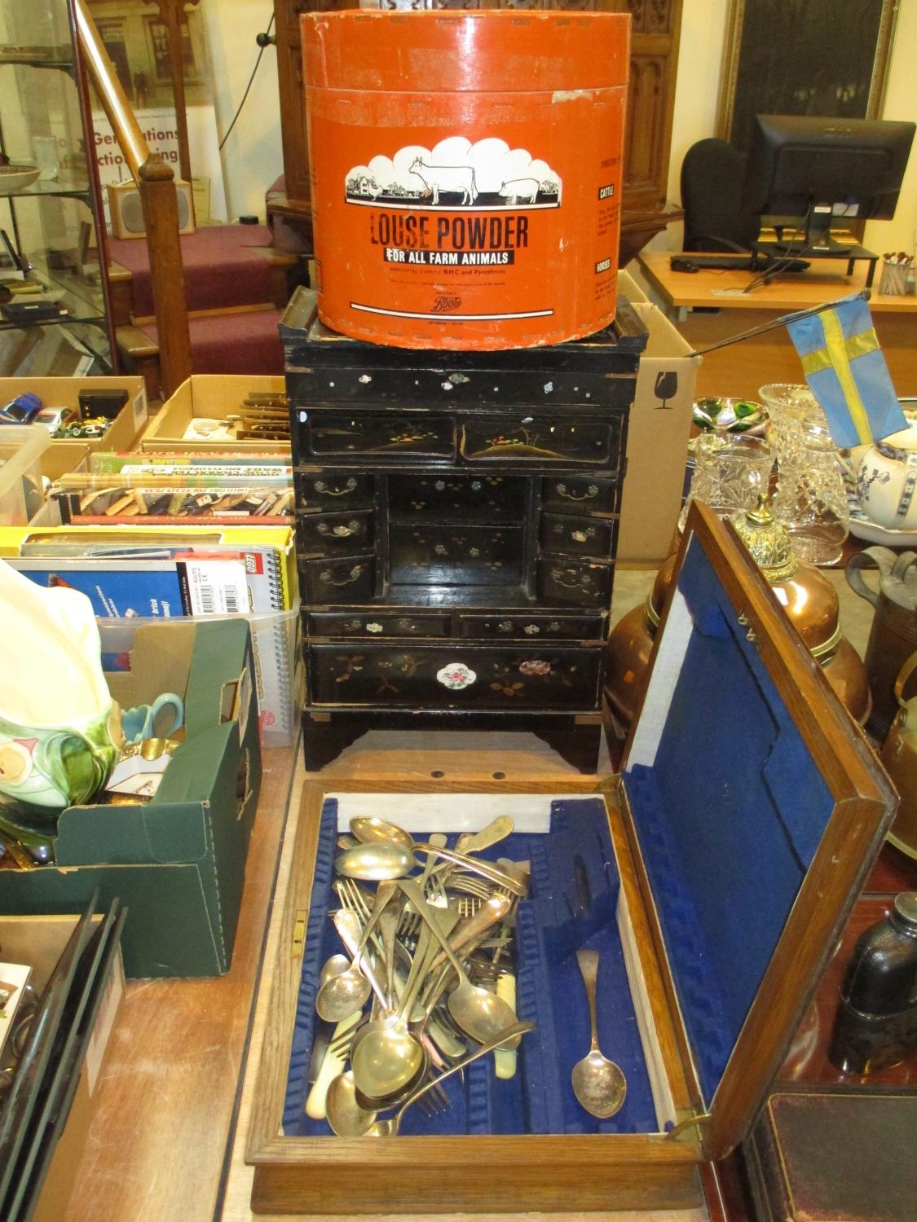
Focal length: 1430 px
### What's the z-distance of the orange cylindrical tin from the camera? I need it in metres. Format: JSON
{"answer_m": 1.16}

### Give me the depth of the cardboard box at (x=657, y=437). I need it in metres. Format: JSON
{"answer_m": 1.98}

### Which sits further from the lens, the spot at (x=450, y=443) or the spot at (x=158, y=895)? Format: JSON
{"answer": "spot at (x=450, y=443)"}

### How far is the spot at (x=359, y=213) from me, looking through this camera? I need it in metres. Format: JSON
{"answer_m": 1.21}

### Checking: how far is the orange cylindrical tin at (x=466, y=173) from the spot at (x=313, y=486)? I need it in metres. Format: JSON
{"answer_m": 0.33}

